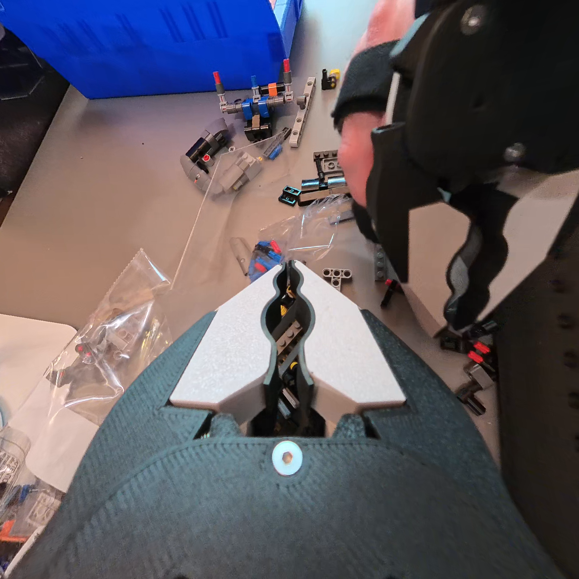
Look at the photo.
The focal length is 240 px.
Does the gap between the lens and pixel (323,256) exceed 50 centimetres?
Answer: No.
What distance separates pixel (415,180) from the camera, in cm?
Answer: 9.3 centimetres.
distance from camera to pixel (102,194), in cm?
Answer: Around 27.3 centimetres.
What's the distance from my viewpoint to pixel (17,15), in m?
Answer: Somewhere near 0.235 metres.
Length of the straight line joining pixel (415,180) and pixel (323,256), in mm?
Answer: That's roughly 116 millimetres.
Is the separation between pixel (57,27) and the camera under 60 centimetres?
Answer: Yes.
